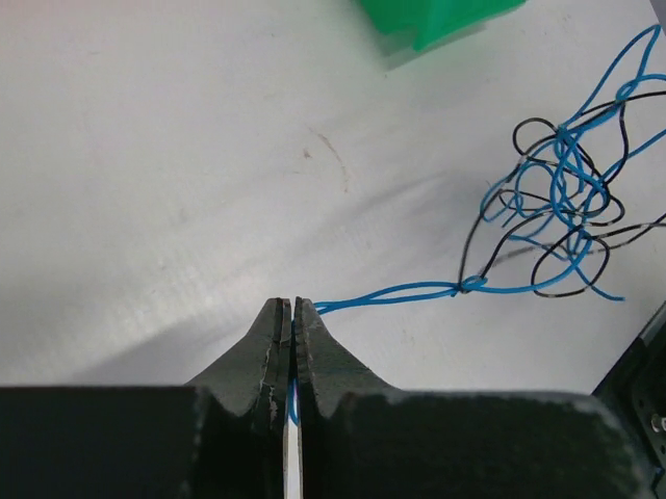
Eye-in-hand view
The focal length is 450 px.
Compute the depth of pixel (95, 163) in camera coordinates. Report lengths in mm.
About 188 millimetres.
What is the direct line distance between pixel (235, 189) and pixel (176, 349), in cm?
About 8.1 centimetres.
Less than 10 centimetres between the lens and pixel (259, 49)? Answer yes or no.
No.
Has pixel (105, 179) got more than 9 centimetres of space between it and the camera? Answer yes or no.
Yes.
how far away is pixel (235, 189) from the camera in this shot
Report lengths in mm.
About 221 millimetres.
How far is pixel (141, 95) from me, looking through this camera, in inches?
About 8.1 inches.
